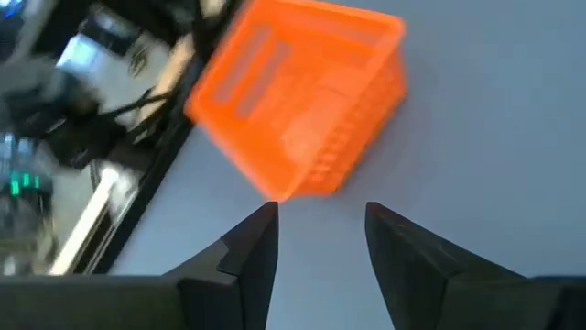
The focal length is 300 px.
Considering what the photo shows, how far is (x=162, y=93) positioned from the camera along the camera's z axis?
1.186 feet

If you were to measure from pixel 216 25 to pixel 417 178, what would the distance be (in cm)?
28.6

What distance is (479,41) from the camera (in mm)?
178

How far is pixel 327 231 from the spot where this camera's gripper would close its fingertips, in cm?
9.7

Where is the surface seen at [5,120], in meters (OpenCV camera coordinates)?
(-0.258, -0.042, 0.260)

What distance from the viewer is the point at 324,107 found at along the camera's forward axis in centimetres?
23.6

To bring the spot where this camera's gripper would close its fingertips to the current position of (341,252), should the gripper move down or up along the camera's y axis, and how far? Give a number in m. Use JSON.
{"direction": "down", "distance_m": 0.036}

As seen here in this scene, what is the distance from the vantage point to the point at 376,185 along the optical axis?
0.191 meters

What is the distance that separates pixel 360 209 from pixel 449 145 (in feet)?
0.215

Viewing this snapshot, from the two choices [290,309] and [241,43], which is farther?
[241,43]

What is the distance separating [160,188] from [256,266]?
13.09 inches

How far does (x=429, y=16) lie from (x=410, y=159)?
106 millimetres

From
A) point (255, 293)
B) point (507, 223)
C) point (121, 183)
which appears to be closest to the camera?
point (255, 293)

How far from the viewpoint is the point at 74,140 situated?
0.963 ft

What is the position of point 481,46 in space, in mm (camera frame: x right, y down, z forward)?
(112, -73, 177)

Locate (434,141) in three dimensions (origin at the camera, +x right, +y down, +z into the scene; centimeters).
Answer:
(8.3, -1.6, 17.6)

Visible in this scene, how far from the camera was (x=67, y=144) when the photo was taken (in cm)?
29.2

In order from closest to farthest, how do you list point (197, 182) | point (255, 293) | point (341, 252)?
point (255, 293) < point (341, 252) < point (197, 182)

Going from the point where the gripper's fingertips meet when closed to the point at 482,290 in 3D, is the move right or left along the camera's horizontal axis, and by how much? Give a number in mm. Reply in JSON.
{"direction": "right", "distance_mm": 21}

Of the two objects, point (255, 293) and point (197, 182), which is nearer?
point (255, 293)

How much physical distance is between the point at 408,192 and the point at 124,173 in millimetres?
344

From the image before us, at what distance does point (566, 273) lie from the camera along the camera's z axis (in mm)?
124

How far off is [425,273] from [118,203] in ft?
1.285

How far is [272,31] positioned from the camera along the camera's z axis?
255 millimetres

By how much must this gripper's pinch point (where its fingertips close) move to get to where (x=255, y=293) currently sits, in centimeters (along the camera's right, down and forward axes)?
(-2.0, 1.1, -3.8)

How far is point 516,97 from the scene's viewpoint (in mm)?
156
